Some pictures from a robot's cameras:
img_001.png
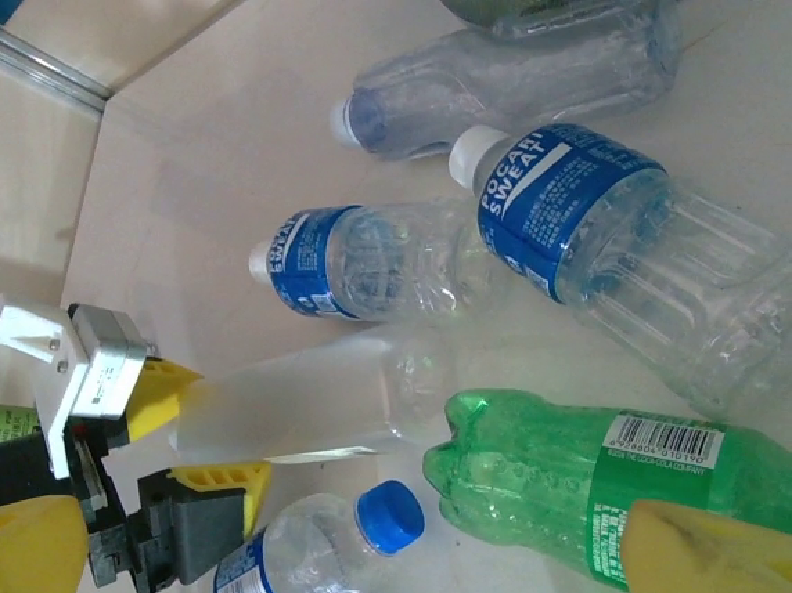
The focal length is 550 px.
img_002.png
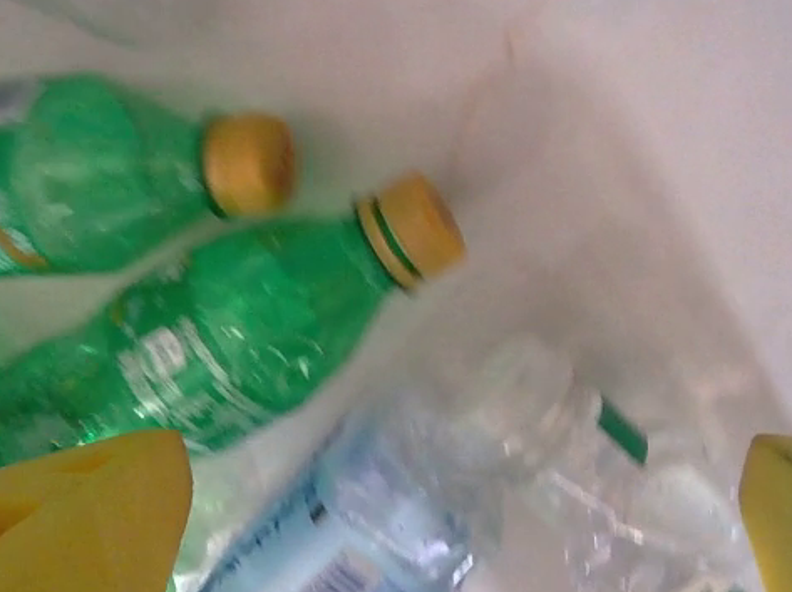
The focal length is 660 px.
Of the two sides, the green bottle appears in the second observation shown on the left.
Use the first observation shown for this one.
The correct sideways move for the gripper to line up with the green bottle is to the right.
